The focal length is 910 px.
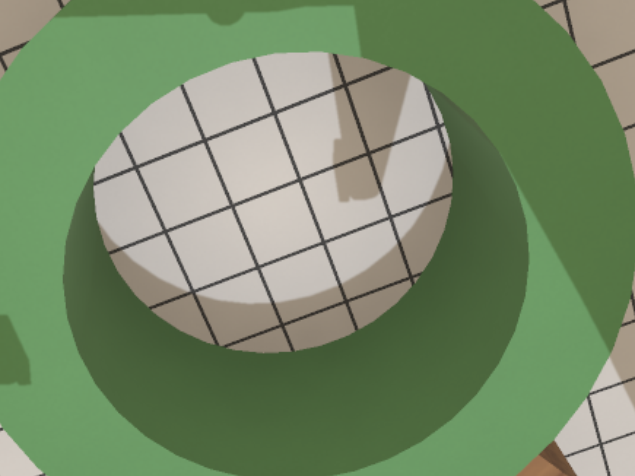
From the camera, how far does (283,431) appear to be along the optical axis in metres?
0.176

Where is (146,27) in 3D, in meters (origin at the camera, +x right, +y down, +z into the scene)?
(-0.024, -0.030, 0.130)

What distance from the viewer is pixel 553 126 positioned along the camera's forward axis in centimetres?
14.3

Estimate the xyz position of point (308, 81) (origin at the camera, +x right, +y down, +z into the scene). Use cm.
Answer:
(-0.2, -3.1, 18.5)

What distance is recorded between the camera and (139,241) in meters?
0.192

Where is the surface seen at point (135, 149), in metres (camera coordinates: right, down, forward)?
(-0.037, -0.018, 0.185)

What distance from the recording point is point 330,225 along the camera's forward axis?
197 mm

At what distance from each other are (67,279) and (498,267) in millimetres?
76

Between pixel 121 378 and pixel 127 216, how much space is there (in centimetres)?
4.1

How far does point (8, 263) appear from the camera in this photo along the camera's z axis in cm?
14.0

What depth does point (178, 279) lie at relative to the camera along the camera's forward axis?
197mm

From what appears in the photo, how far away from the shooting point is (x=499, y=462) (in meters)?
0.166

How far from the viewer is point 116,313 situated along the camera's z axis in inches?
7.03

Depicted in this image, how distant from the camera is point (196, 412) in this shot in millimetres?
173
